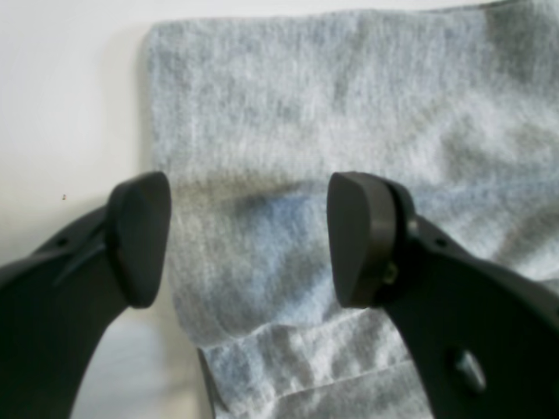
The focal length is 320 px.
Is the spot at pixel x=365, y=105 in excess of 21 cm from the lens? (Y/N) N
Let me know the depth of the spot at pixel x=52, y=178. 15.7 cm
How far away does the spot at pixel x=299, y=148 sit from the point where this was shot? 14.8 cm
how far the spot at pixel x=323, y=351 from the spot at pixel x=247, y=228 7.1 cm
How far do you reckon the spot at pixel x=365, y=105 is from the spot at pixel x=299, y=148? 3.5 cm
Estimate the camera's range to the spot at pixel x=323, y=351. 15.6 cm
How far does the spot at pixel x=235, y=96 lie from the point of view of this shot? 14.5 cm
